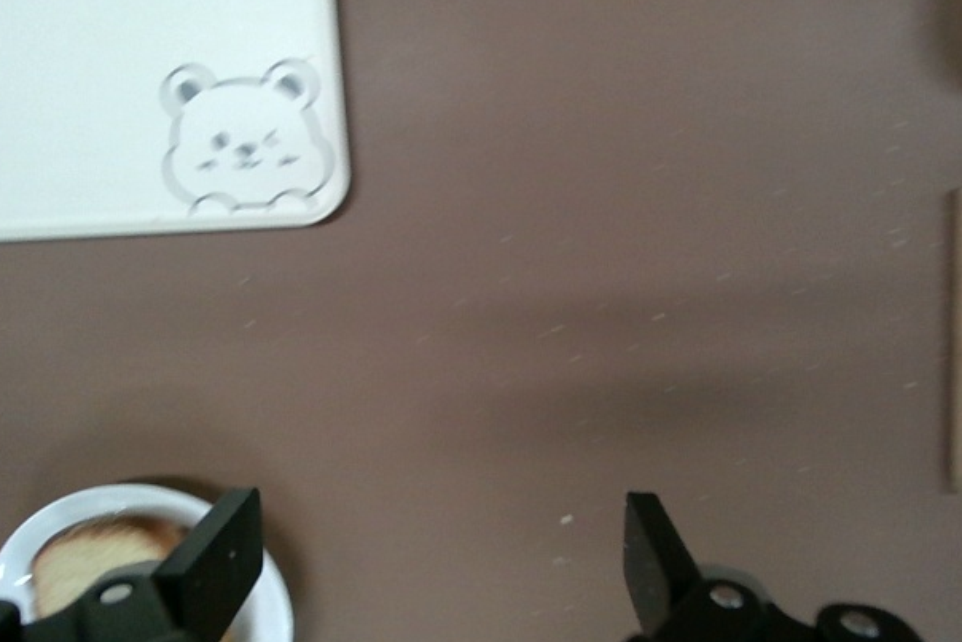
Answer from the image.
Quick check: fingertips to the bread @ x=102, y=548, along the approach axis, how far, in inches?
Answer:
9.6 inches.
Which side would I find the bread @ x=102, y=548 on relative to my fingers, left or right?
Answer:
Left.
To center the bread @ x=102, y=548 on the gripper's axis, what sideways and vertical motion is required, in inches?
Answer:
Left by 10.0 inches and down by 6.0 inches.
